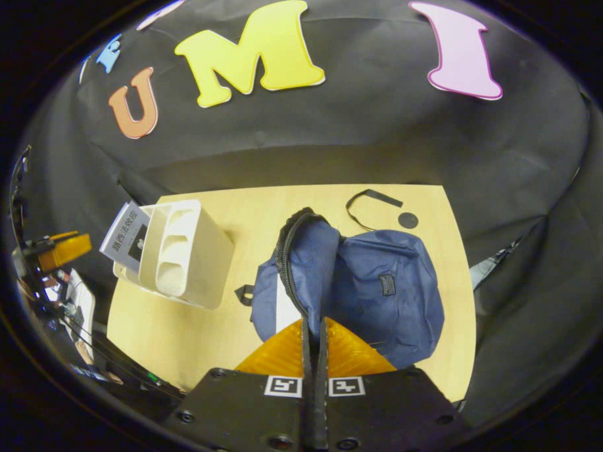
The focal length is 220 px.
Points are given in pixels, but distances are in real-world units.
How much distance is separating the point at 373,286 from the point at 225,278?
353 millimetres

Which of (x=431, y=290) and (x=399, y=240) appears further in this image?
(x=399, y=240)

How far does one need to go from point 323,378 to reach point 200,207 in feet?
1.418

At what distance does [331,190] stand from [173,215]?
434 millimetres

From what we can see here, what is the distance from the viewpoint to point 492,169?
0.386m

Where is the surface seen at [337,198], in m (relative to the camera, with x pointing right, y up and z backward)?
(0.102, 0.088, -0.592)

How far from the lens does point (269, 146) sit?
52.5 centimetres

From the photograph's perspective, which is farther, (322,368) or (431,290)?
(431,290)

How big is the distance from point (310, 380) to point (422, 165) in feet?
1.923

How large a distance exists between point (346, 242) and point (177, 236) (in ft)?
1.190

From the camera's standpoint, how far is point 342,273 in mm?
406

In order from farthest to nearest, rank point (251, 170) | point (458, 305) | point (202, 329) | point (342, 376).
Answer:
1. point (251, 170)
2. point (202, 329)
3. point (458, 305)
4. point (342, 376)

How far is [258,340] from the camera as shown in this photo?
391 mm

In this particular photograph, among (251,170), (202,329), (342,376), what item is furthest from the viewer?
(251,170)

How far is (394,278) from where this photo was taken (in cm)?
38.7

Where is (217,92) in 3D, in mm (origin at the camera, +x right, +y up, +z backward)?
(-218, 378, -401)

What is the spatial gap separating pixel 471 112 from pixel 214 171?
753mm

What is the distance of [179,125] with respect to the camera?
19.50 inches

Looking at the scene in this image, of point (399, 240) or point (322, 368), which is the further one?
point (399, 240)

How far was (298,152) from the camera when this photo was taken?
1.732 feet

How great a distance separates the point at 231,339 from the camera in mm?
402

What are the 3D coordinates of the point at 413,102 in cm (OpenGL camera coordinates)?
(22.5, 29.6, -32.7)

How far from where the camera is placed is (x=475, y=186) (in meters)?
0.462
